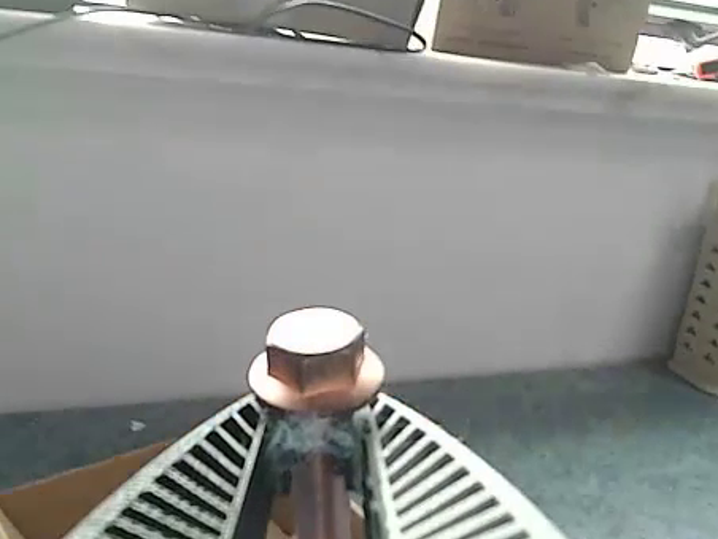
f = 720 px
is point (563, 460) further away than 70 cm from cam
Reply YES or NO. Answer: NO
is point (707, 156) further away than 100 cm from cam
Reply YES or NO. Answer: NO
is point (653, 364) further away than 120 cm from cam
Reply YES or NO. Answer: NO
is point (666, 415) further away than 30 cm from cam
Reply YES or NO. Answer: YES
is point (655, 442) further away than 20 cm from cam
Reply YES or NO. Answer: YES
